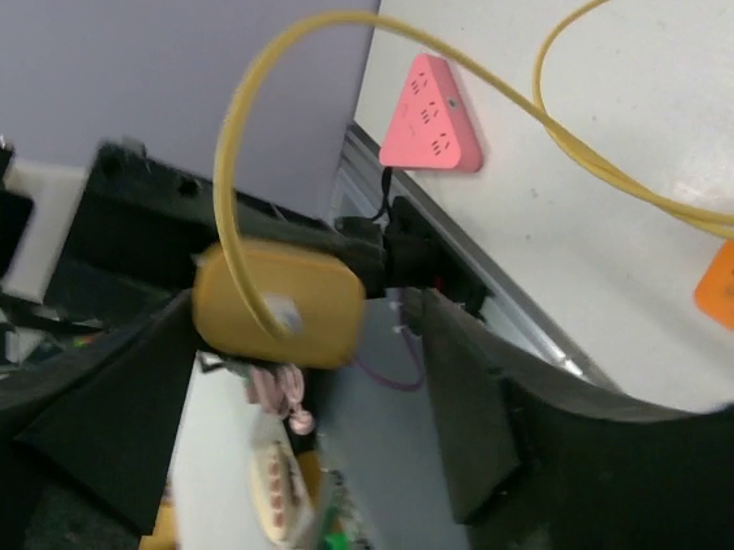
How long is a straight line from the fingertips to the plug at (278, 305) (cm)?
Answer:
2.0
